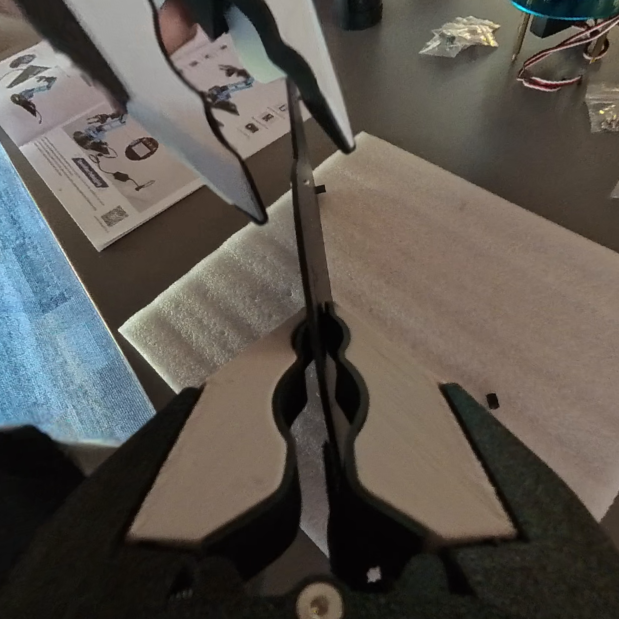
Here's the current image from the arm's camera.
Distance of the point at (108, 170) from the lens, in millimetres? Roughly 425 mm.
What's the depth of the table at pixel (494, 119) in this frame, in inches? Estimated at 15.1 in.
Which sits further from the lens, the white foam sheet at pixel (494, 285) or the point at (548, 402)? The white foam sheet at pixel (494, 285), by depth.
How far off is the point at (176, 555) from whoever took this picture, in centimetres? Estimated at 5.9 cm.
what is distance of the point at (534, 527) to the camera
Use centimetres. Around 6.0 cm.
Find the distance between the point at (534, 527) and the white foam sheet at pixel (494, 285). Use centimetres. That's roughly 24.8 cm.
